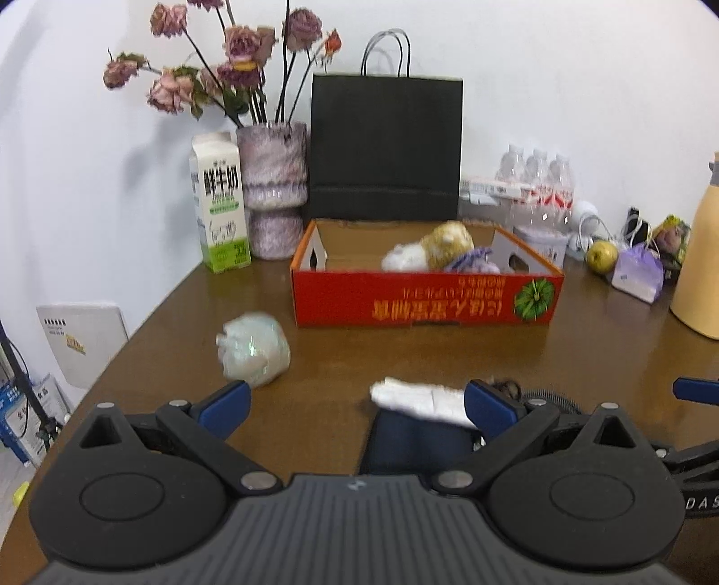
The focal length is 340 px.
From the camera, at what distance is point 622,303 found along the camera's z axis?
437 mm

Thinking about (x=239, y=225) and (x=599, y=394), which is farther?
(x=239, y=225)

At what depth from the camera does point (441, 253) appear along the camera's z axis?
0.435m

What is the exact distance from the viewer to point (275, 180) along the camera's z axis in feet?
1.657

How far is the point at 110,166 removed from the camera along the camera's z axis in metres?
0.577

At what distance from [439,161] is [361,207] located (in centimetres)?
15.2

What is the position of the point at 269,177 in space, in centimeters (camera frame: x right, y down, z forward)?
(-14.1, -19.6, 50.1)

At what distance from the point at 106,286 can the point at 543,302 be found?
95.8 centimetres

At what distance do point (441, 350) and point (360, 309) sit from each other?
98mm

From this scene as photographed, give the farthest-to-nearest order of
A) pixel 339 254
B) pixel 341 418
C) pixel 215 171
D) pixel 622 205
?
pixel 622 205 → pixel 339 254 → pixel 215 171 → pixel 341 418

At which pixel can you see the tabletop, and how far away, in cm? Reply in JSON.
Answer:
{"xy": [341, 360], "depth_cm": 32.4}

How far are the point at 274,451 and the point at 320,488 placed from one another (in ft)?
0.619

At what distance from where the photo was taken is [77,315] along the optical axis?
0.731 m

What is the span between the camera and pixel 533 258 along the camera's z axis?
0.426 m

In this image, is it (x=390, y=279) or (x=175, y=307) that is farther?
(x=175, y=307)

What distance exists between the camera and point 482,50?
0.505 metres

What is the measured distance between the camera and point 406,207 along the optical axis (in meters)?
0.544

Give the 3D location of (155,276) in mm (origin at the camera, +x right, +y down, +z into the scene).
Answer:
(-488, -55, 705)
